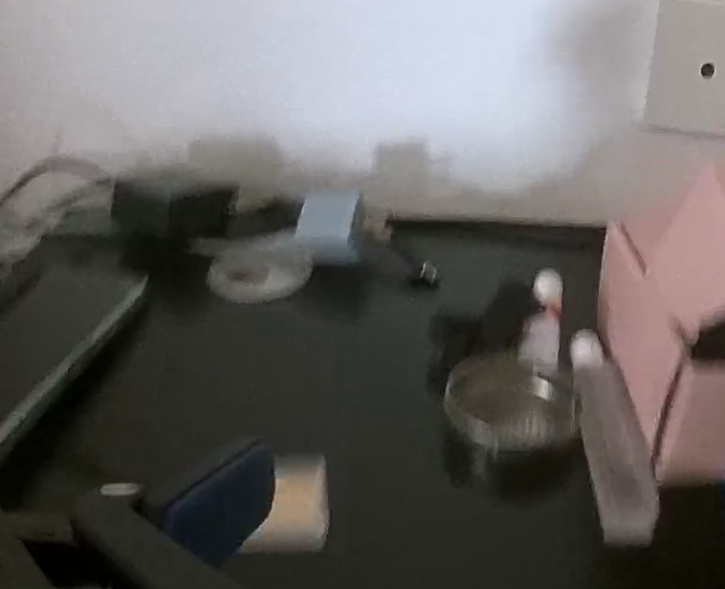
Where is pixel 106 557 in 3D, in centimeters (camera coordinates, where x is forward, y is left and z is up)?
(8.2, 3.3, -3.2)

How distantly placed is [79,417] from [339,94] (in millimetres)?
271

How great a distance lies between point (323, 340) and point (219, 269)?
9.3cm

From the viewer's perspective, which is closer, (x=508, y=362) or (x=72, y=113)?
(x=508, y=362)

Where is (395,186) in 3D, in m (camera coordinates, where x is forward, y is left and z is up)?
(0.476, -0.021, 0.072)

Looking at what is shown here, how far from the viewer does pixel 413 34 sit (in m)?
0.432

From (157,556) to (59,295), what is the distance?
11.66 inches

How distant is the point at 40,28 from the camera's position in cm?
44.0

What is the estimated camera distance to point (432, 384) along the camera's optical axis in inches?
11.84

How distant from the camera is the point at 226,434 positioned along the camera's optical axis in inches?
10.68

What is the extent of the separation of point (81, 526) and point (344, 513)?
0.158 m

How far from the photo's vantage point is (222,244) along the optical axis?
1.333 feet

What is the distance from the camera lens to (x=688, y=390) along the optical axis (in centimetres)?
20.5

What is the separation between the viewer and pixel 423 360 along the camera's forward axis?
12.47 inches

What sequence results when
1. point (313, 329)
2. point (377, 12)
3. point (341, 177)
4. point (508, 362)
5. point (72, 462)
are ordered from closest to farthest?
point (72, 462), point (508, 362), point (313, 329), point (377, 12), point (341, 177)

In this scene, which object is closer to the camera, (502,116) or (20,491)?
(20,491)

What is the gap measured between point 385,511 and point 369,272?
0.585ft

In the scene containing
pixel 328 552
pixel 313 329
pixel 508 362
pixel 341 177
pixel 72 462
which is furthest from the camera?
pixel 341 177

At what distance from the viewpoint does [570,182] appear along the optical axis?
46.7 cm

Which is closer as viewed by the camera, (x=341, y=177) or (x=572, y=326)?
(x=572, y=326)

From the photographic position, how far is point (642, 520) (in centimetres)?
22.0

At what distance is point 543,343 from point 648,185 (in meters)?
0.223

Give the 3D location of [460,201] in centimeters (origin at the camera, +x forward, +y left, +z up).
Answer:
(47.7, -6.6, 6.3)
